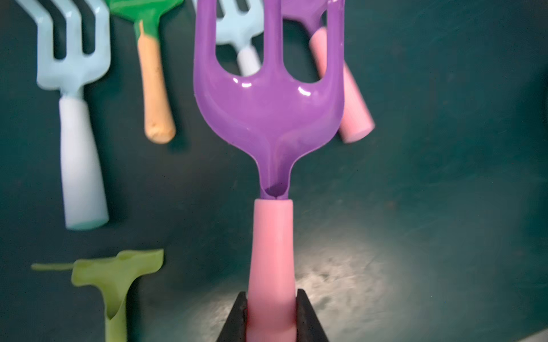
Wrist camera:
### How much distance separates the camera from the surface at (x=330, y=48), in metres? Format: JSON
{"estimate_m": 0.096}

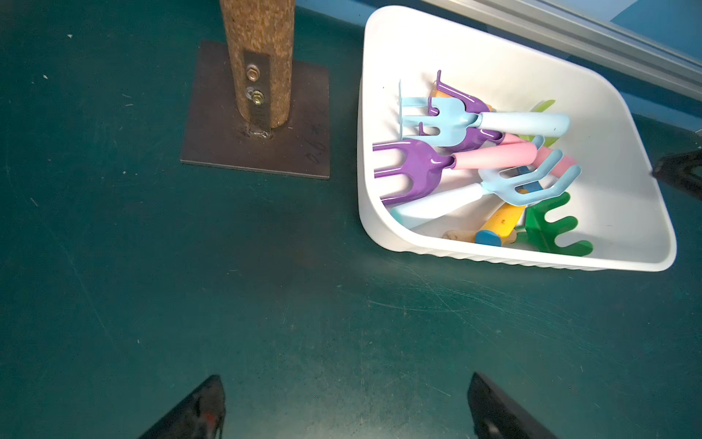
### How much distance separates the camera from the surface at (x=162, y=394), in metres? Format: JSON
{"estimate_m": 0.180}

